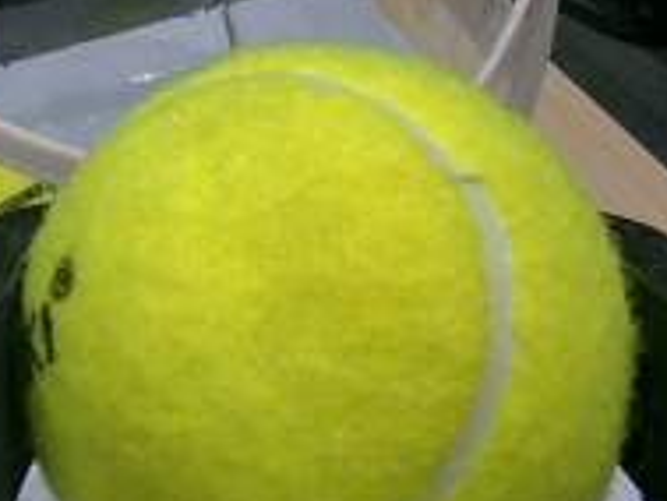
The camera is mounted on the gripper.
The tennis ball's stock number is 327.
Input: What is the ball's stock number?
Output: It is 327.
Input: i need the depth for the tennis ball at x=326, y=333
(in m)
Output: About 0.063 metres.
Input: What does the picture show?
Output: A close-up of a fuzzy yellow-green tennis ball with a pale seam and some black printing, with blurry grey, dark and wood-toned things behind it.
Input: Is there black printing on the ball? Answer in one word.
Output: Yes
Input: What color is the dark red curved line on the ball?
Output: The curved line on the ball is not dark red; it is a pale grey-white.
